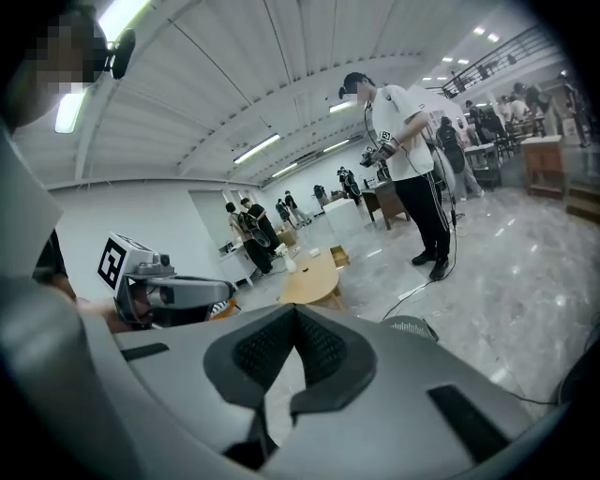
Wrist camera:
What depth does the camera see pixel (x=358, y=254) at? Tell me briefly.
203 cm from the camera.

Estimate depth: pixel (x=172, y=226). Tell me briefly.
Estimated at 209 cm.

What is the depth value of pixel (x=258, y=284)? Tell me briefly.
282 cm, roughly.

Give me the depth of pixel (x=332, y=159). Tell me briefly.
Around 498 cm.

